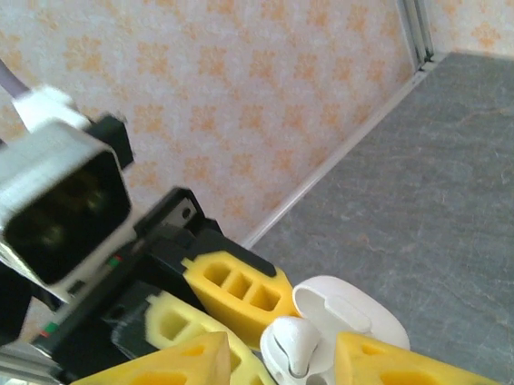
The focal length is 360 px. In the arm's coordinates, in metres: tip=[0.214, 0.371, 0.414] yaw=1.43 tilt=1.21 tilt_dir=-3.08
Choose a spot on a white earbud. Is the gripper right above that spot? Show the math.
White earbud: at (297, 336)
Going straight down, the gripper lands at: (327, 378)
Gap right in the picture ≈ -0.007 m
Gap up in the picture ≈ 0.012 m
Picture right, in the arm's axes = (cos(yaw), sin(yaw)) = (cos(1.43), sin(1.43)) = (0.140, 0.990)
Picture up, in the arm's axes = (-sin(yaw), cos(yaw)) = (-0.990, 0.140)
Move = gap right * picture right + gap up * picture up = -0.007 * (0.140, 0.990) + 0.012 * (-0.990, 0.140) = (-0.013, -0.005) m
Target = tip + move = (0.214, 0.371) + (-0.013, -0.005) = (0.201, 0.366) m
Distance to move = sqrt((-0.013)^2 + (-0.005)^2) = 0.014 m
Lined up (within 0.02 m)? 0.014 < 0.02, so yes
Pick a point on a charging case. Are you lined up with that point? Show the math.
Charging case: at (333, 304)
Going straight down, the gripper lands at: (327, 378)
Gap right in the picture ≈ 0.007 m
Gap up in the picture ≈ 0.020 m
Picture right, in the arm's axes = (cos(yaw), sin(yaw)) = (cos(1.43), sin(1.43)) = (0.140, 0.990)
Picture up, in the arm's axes = (-sin(yaw), cos(yaw)) = (-0.990, 0.140)
Move = gap right * picture right + gap up * picture up = 0.007 * (0.140, 0.990) + 0.020 * (-0.990, 0.140) = (-0.019, 0.010) m
Target = tip + move = (0.214, 0.371) + (-0.019, 0.010) = (0.195, 0.381) m
Distance to move = sqrt((-0.019)^2 + 0.010^2) = 0.021 m
Lined up (within 0.02 m)? 0.021 >= 0.02, so no
